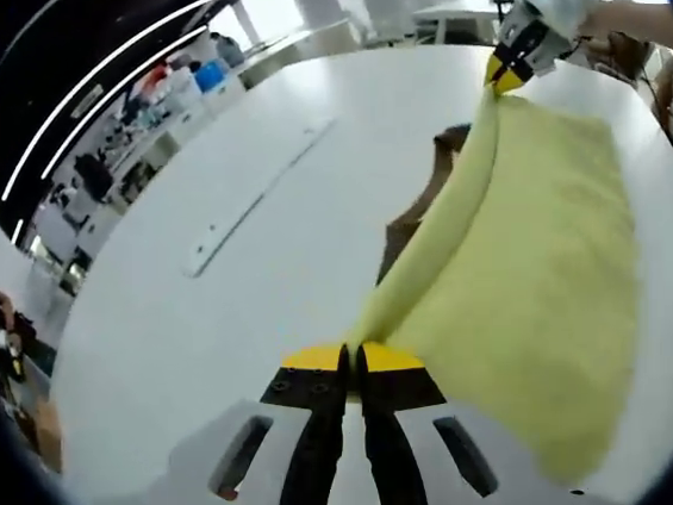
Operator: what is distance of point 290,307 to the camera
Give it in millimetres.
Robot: 192 millimetres
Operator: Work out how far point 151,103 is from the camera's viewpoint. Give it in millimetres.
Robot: 3421 millimetres
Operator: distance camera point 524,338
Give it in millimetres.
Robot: 113 millimetres
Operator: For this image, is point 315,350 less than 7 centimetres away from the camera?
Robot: No
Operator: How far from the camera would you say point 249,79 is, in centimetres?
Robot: 209.3 centimetres
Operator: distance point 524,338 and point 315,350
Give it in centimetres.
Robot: 12.0 centimetres
